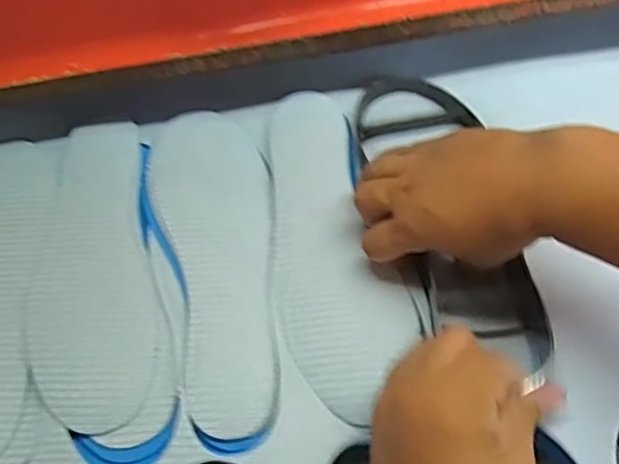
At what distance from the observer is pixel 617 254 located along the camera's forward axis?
0.911ft

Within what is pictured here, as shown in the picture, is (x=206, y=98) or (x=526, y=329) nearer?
(x=526, y=329)

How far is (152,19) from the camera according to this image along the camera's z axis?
421 millimetres

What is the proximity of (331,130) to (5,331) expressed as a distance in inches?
11.25

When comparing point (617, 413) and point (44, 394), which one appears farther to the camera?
point (44, 394)

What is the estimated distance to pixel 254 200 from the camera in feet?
1.477

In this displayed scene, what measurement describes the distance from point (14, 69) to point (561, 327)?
1.400 feet

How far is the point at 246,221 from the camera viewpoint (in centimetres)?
44.3

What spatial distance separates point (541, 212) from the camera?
294mm

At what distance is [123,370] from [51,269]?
0.344 feet

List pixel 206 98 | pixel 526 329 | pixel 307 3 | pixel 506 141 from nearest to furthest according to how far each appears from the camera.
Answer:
pixel 506 141, pixel 526 329, pixel 307 3, pixel 206 98

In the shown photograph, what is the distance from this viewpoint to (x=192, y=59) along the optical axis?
0.446 m

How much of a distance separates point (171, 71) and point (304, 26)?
0.108m

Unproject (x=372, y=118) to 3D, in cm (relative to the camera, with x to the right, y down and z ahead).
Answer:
(5.1, -9.2, 47.3)

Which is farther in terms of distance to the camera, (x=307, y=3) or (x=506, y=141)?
(x=307, y=3)

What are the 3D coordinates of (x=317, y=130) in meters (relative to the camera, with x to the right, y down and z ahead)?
(0.006, -0.082, 0.472)

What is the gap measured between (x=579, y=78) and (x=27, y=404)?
0.484m

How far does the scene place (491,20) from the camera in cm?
43.7

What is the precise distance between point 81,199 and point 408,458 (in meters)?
0.324

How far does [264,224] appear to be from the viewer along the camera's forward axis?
44.3cm

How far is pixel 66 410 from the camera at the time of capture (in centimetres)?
39.0

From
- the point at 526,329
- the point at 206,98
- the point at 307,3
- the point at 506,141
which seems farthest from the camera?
the point at 206,98

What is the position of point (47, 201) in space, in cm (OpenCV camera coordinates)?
(-21.2, -2.5, 47.3)
